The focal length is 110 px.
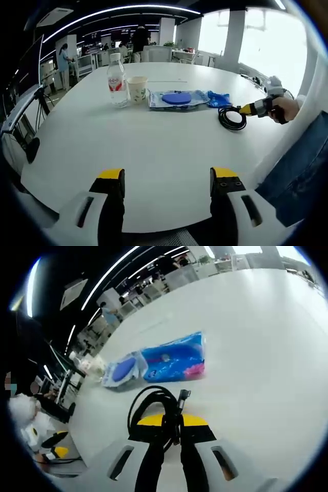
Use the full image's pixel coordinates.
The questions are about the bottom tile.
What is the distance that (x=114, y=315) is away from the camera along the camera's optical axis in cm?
304.5

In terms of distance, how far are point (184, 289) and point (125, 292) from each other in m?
3.272

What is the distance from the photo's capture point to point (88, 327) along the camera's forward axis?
3798mm

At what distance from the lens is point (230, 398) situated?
12.3 cm

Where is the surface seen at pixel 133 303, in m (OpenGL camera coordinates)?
(-1.084, 1.824, -2.647)

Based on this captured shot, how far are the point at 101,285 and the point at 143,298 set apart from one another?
8.398ft

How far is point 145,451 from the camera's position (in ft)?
0.167

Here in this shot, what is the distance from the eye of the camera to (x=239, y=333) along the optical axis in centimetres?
17.4

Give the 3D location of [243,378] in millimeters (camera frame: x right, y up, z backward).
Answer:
(103, -18, -126)

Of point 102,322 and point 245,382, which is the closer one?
point 245,382

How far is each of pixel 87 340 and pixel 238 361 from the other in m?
5.585

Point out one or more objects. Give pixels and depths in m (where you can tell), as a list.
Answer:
- coiled black cable [154,405]
- blue tissue pack [171,359]: 0.217 m

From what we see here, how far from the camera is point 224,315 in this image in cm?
22.6

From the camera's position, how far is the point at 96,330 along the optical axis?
13.064 feet

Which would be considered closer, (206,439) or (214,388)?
(206,439)

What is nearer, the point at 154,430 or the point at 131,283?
the point at 154,430

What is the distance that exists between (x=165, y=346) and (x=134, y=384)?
11.9cm

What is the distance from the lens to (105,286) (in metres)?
3.321
